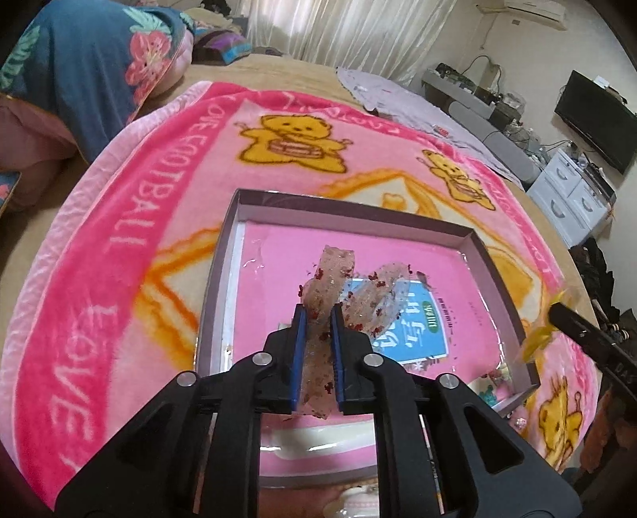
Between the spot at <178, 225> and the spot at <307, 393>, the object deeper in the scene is the spot at <178, 225>.
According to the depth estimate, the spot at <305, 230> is 25.1 centimetres from the camera.
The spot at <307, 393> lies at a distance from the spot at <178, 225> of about 19.6 centimetres.
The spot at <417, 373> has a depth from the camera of 17.8 centimetres.
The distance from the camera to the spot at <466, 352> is 20.1 centimetres.
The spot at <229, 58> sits 76.2 centimetres from the camera.
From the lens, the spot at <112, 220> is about 19.6 centimetres away.
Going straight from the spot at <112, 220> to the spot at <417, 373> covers 33.7 centimetres.
